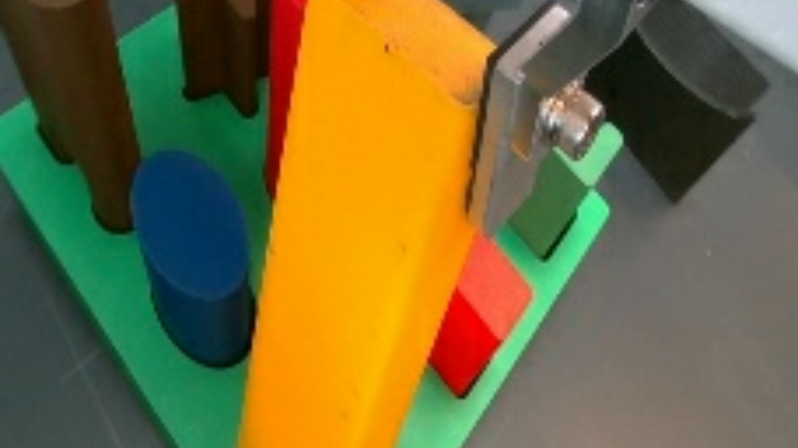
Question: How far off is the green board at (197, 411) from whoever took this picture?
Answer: 9.1 in

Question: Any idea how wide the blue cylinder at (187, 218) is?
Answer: 1.4 in

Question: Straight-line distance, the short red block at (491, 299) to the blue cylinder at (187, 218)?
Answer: 4.7 in

